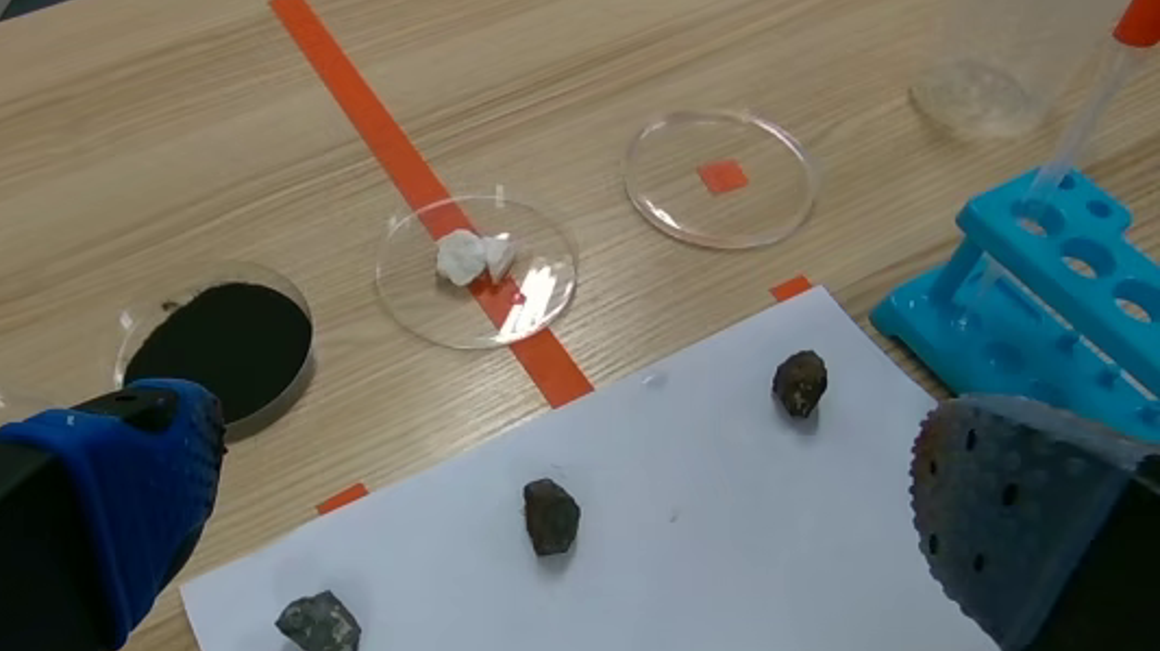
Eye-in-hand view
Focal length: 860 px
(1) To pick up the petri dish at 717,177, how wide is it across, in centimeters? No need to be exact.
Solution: ~9 centimeters.
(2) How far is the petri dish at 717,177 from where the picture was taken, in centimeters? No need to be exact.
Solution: ~42 centimeters.
